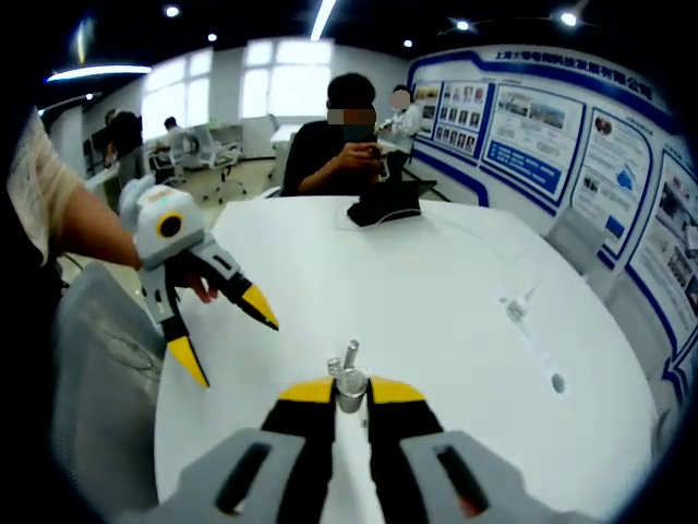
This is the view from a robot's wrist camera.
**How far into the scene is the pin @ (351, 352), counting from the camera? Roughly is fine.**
0.23 m

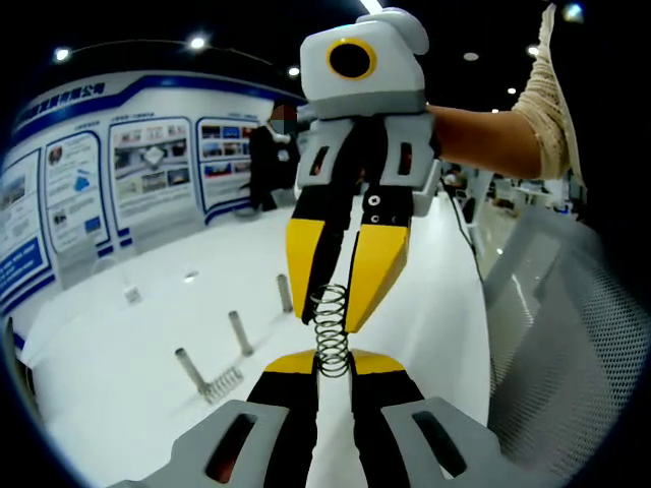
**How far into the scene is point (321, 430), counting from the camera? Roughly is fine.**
0.13 m

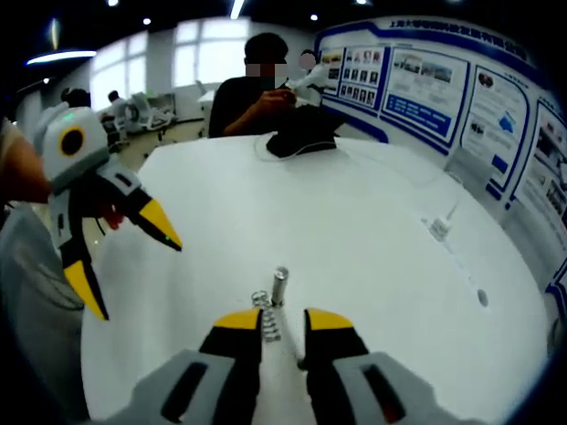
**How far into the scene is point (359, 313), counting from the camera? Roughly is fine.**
0.18 m

